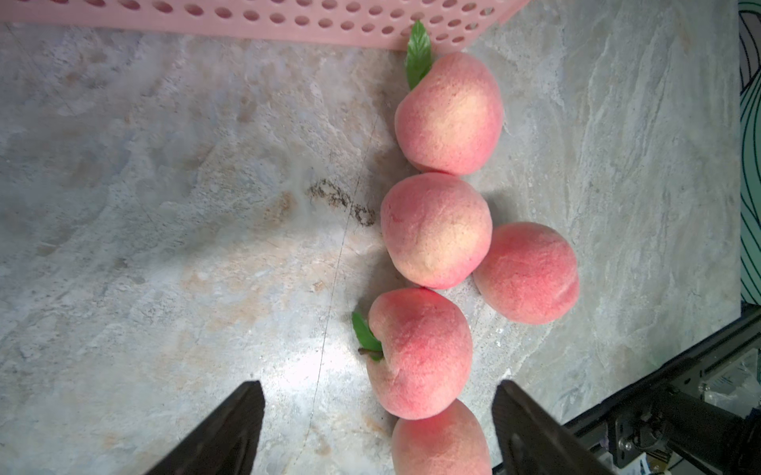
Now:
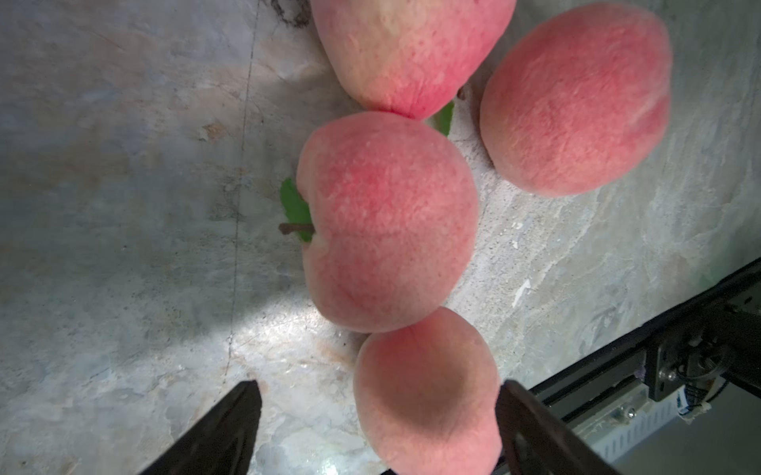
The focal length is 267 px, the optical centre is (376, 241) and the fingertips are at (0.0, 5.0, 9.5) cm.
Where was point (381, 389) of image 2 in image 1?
[415, 454]
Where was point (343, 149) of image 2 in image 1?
[407, 327]
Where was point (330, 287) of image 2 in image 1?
[395, 395]
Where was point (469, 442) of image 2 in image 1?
out of view
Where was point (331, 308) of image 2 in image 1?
[394, 406]
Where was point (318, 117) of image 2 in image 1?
[375, 273]
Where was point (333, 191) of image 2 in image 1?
[402, 350]
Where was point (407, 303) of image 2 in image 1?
[435, 405]
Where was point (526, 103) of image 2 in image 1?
[498, 278]
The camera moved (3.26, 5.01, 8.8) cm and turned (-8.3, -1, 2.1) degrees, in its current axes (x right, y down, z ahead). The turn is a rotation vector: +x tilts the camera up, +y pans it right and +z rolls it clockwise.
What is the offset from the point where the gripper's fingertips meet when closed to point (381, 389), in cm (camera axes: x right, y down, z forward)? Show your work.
Match in image 1: (415, 454)
Lens distortion: small
With the camera's turn undone = (415, 454) rotated by (8.3, 1, -2.1) degrees = (422, 396)
Shift in x = 422 - 381 = 41 px
Pixels from centre = 422 - 376 = 46 px
Depth = (focal length · move right - pixels from centre · move ahead) / shift = (267 · 3.26 - 46 · 8.8) / 41 = (870.42 - 404.8) / 41 = 465.62 / 41 = 11.4 cm
Right of the camera ≈ 0.2 cm
Down from the camera ≈ 6.0 cm
Offset = (right, down, depth) - fingertips = (0.2, 6.0, 11.4) - (0.0, 5.0, 9.5) = (0.2, 1.0, 1.9) cm
Between the fingers? maybe
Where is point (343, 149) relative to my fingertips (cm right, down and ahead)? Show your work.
Match in image 1: (407, 327)
Lens distortion: small, but non-square pixels can throw off triangulation
Depth by eye ≈ 7.9 cm
Right of the camera = (x - centre x) · depth / focal length = (343 - 376) · 7.9 / 267 = -1.0 cm
Down from the camera = (y - centre y) · depth / focal length = (149 - 241) · 7.9 / 267 = -2.7 cm
Offset = (right, down, depth) - fingertips = (-1.0, -2.7, 7.9) - (0.0, 5.0, 9.5) = (-1.0, -7.7, -1.6) cm
Between the fingers? no
